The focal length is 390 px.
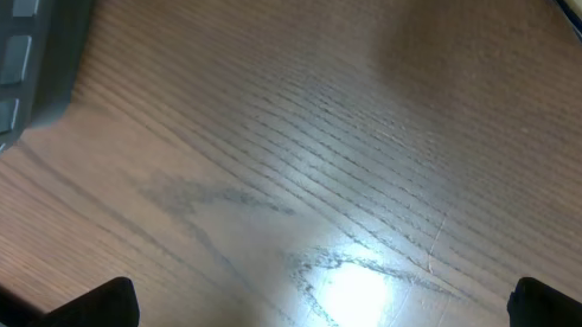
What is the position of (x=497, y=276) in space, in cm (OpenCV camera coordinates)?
(11.5, 6.3, 20.6)

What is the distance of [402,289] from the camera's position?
0.227 metres

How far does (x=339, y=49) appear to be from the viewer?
20.0 cm

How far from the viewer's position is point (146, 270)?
291 millimetres

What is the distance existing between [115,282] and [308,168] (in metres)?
0.144

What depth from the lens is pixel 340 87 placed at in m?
0.205

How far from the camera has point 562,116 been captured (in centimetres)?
17.4

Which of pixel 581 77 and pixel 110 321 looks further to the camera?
pixel 581 77

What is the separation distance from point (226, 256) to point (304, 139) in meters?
0.101

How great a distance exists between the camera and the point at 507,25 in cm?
17.1

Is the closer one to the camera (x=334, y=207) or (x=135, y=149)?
(x=334, y=207)

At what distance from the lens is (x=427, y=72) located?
0.619 feet

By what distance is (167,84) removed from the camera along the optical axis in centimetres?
23.9

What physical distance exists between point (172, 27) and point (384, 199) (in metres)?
0.157

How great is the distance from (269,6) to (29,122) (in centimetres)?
16.1

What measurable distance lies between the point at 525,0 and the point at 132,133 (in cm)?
23.5

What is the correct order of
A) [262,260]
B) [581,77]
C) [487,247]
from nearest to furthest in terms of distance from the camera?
[581,77] < [487,247] < [262,260]

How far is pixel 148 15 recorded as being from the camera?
230mm

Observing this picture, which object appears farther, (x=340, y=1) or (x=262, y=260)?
(x=262, y=260)

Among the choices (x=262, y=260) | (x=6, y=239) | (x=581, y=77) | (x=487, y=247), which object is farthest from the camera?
(x=6, y=239)

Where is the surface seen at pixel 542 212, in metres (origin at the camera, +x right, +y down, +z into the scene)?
(0.130, 0.025, 0.189)

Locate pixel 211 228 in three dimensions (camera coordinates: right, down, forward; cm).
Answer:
(-5.2, 4.3, 26.0)
